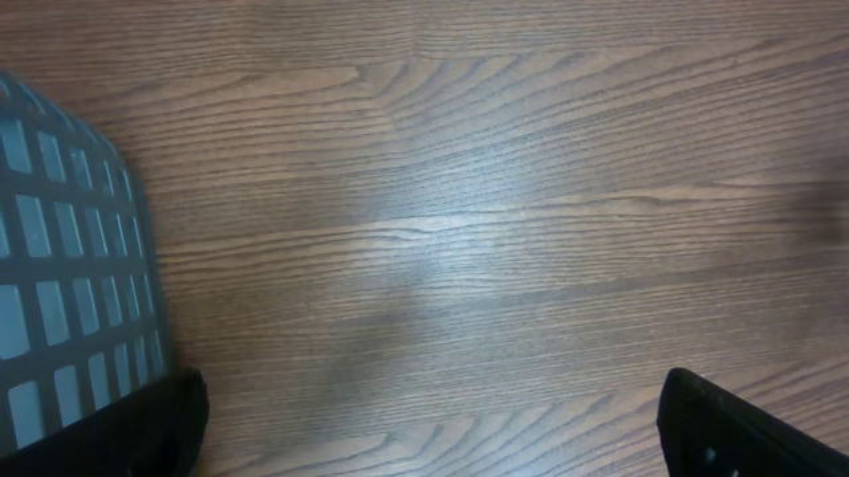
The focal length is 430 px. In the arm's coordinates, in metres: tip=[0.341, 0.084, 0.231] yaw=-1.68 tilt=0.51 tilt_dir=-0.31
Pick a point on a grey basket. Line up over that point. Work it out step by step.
Grey basket: at (66, 265)
Spot straight below the gripper: (390, 297)
Offset right in the picture ~ -0.151 m
Offset up in the picture ~ 0.025 m
Picture right, in the arm's axes = (cos(yaw), sin(yaw)) = (cos(-1.68), sin(-1.68)) = (-0.109, -0.994)
Picture up, in the arm's axes = (-sin(yaw), cos(yaw)) = (0.994, -0.109)
Move = offset right * picture right + offset up * picture up = -0.151 * (-0.109, -0.994) + 0.025 * (0.994, -0.109) = (0.041, 0.147) m
Goal = tip + move = (0.341, 0.084) + (0.041, 0.147) = (0.382, 0.231) m
Distance to move = sqrt(0.041**2 + 0.147**2) = 0.153 m
Lined up before the move (within 0.02 m)? 0.153 >= 0.02, so no
